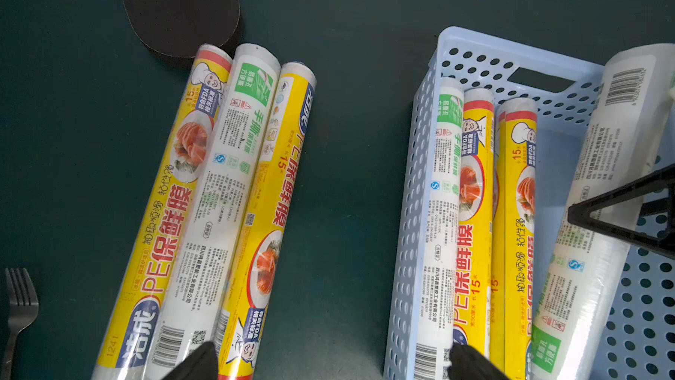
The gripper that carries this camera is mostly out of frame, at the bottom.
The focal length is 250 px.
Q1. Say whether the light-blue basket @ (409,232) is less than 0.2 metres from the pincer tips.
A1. yes

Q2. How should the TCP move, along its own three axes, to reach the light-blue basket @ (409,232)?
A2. 0.067 metres right / 0.030 metres down / 0.142 metres forward

